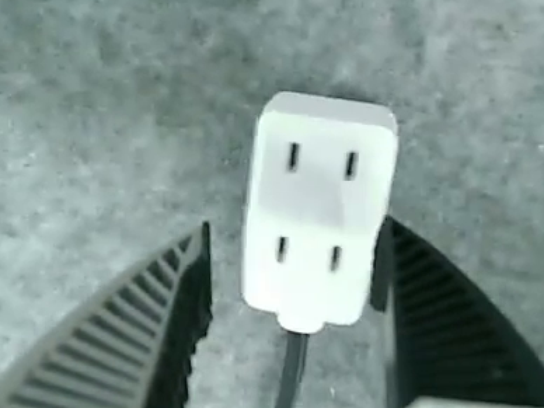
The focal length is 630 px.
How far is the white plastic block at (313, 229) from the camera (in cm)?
14.5
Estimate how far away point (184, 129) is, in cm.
15.5
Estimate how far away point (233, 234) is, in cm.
16.3
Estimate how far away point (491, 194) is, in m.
0.149
